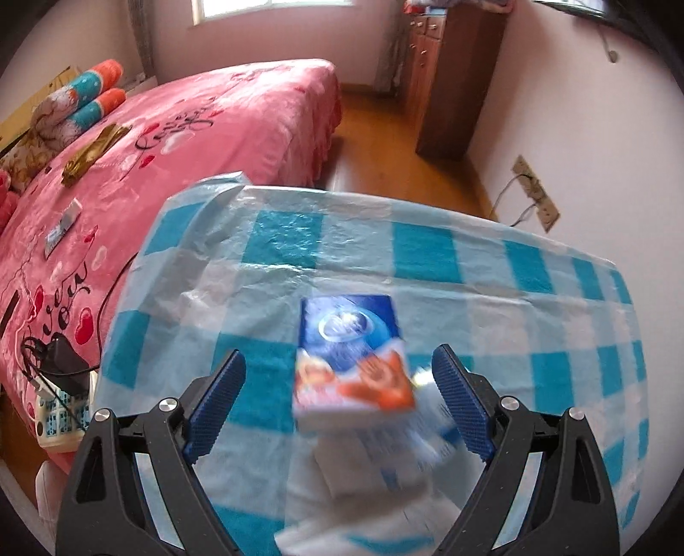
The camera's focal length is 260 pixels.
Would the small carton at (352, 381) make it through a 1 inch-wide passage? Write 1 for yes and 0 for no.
0
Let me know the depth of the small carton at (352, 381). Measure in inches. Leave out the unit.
4.2
